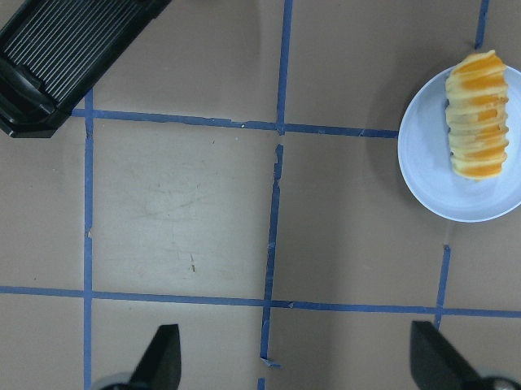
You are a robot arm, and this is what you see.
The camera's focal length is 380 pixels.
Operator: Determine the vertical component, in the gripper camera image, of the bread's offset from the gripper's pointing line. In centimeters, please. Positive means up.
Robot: 15.4
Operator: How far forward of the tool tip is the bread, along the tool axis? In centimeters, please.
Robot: 28.0
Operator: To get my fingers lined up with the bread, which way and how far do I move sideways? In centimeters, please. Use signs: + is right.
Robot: 22.9
